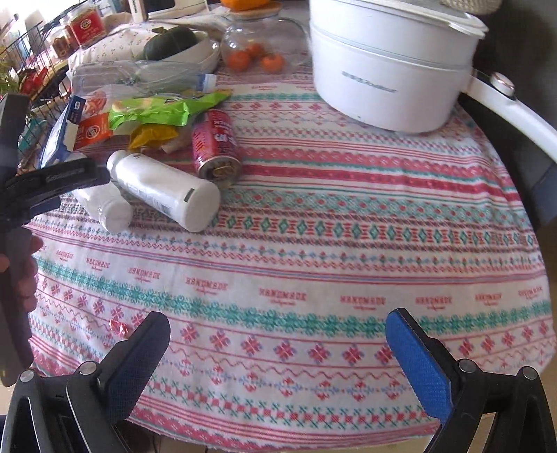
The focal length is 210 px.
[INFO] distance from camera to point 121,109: 23 cm
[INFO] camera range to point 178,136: 27 cm
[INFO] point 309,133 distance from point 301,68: 18 cm
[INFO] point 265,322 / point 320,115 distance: 28 cm
